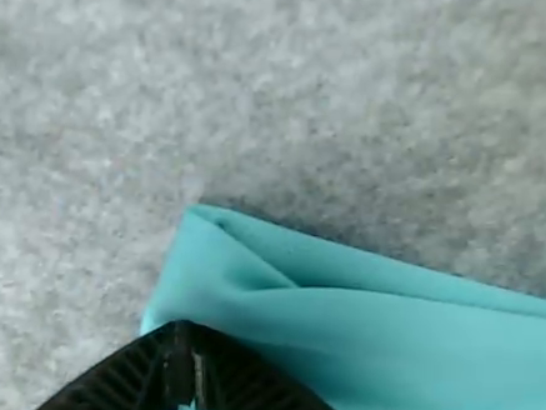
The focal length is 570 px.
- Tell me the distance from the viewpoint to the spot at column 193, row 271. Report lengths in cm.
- 10.8 cm
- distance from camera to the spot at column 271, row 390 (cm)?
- 9.9 cm
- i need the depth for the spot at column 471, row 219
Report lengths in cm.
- 11.2 cm
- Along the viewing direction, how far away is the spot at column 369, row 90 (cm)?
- 10.0 cm
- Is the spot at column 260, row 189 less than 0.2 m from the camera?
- yep
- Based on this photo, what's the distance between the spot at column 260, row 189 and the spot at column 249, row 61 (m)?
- 0.023 m
